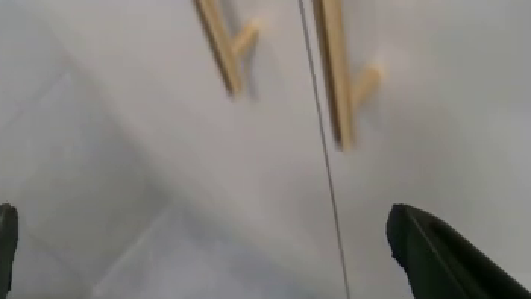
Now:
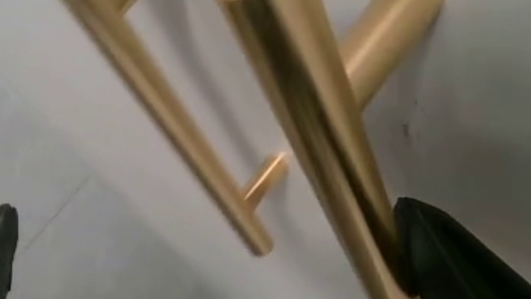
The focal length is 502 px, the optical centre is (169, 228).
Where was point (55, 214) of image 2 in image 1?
[33, 100]
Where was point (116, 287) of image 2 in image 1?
[80, 176]
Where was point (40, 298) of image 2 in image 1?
[14, 177]
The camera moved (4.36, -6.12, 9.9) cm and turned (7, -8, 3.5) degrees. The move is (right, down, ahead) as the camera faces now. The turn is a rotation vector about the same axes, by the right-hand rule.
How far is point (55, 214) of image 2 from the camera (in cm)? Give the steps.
In image 1: (33, 100)
Lens distortion: small
With the camera's turn undone = (33, 100) rotated by (-7, 8, -3.5) degrees = (103, 172)
Parallax in x = 103 − 55 = 48 px
Pixels from centre = 103 − 169 = -66 px
Depth = (focal length × move right − pixels from centre × move ahead) ÷ parallax = (502 × 4.36 − (-66) × 9.9) ÷ 48 = (2188.72 − (-653.4)) ÷ 48 = 2842.12 ÷ 48 = 59.2 cm
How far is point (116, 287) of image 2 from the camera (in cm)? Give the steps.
In image 1: (80, 176)
Lens distortion: small
With the camera's turn undone = (80, 176) rotated by (-7, 8, -3.5) degrees = (150, 241)
Parallax in y = 241 − 287 = -46 px
Pixels from centre = 241 − 228 = 13 px
Depth = (focal length × move down − pixels from centre × move ahead) ÷ parallax = (502 × (-6.12) − 13 × 9.9) ÷ (-46) = (-3072.24 − 128.7) ÷ (-46) = -3200.94 ÷ (-46) = 69.6 cm
